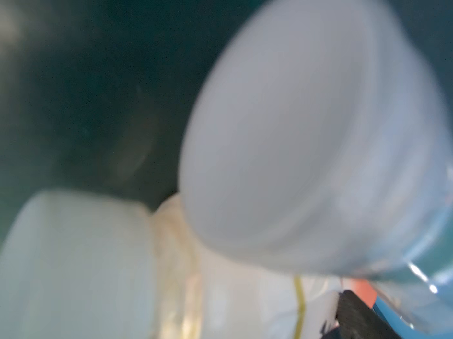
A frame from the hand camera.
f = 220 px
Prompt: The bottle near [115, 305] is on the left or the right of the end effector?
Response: Left, no doubt.

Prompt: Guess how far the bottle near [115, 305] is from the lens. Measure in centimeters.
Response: Estimated at 5.5 cm.

